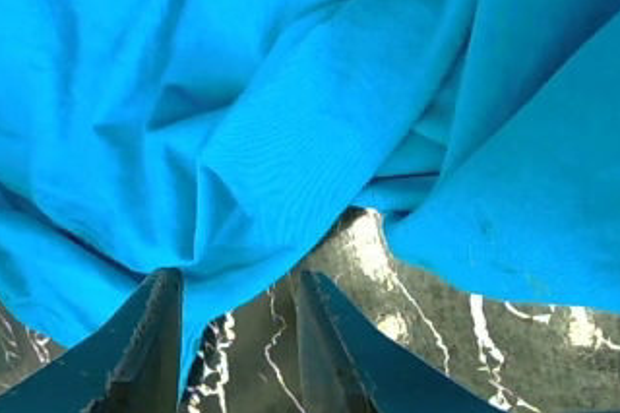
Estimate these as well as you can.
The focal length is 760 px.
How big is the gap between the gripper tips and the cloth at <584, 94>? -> 82 millimeters
